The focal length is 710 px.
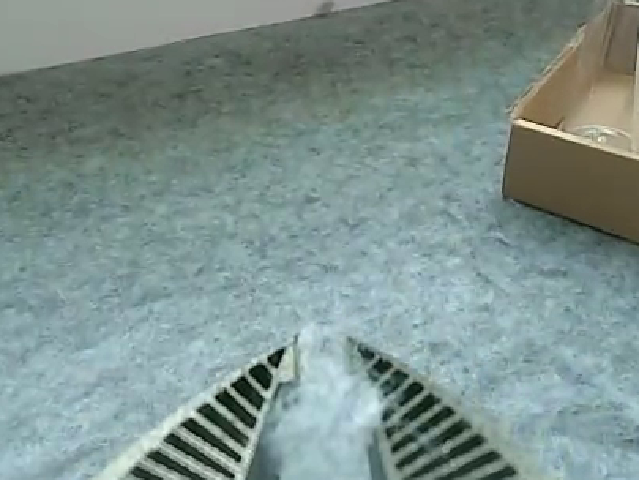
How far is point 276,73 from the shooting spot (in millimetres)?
423

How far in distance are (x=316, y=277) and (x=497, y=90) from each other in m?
0.180

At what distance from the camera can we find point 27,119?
39.0 cm

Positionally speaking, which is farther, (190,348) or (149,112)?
(149,112)

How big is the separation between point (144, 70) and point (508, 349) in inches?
11.09

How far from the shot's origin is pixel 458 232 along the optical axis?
31.0 cm

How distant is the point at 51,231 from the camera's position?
0.318 meters

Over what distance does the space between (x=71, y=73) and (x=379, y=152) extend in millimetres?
198

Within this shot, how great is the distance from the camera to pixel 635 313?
0.895 ft

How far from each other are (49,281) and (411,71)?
238 mm

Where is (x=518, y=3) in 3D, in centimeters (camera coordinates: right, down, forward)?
(13.7, -16.2, 48.9)

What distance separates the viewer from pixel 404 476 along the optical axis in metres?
0.099

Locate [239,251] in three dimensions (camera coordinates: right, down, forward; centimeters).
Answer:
(-3.4, 0.5, 30.5)

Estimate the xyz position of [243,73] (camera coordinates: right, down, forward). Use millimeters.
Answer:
(-45, -98, 423)

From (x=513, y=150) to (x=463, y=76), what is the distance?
0.120 metres

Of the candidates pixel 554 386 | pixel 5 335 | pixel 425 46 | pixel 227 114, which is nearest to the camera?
pixel 554 386

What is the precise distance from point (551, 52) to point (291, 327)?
0.268 metres

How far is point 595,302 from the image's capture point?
0.911ft

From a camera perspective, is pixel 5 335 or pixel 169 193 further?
pixel 169 193

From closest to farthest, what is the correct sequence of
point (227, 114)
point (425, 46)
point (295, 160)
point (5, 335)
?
1. point (5, 335)
2. point (295, 160)
3. point (227, 114)
4. point (425, 46)

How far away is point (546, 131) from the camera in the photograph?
29.6 cm

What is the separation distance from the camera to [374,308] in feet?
0.911

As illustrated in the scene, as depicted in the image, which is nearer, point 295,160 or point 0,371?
point 0,371
